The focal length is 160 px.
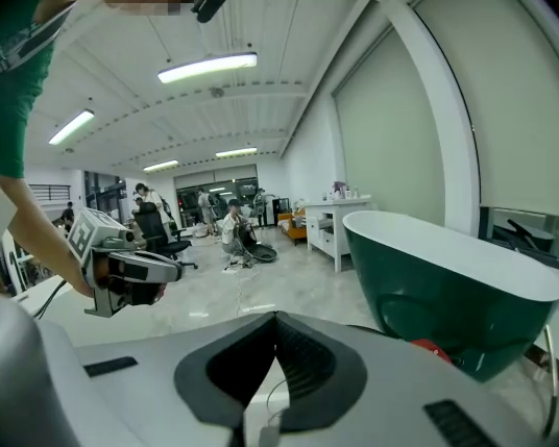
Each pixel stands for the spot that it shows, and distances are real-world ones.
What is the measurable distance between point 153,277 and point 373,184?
2.16 m

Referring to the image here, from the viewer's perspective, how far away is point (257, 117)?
330.7 centimetres

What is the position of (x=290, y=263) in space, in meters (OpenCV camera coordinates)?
(0.152, 0.547, 2.112)

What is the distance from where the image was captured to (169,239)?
2265 mm

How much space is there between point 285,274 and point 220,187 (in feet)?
13.43

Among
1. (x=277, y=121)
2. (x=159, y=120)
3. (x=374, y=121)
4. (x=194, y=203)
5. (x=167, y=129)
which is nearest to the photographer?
(x=374, y=121)

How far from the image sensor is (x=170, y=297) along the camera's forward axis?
1.38 metres

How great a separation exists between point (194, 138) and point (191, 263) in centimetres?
345.8

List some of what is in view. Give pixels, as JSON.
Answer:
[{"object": "tub", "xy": [445, 278]}]

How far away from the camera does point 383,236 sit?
110.4 centimetres

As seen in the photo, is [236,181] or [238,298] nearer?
[238,298]

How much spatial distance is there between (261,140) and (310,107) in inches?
72.92

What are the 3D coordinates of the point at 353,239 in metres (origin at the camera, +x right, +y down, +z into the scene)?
(0.428, 0.087, 0.862)

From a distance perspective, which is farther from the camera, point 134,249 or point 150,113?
point 150,113

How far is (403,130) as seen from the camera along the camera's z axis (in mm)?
1199

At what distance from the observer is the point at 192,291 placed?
151.4 centimetres

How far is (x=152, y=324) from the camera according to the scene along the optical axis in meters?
0.94

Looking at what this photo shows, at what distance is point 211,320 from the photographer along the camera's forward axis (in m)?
1.03
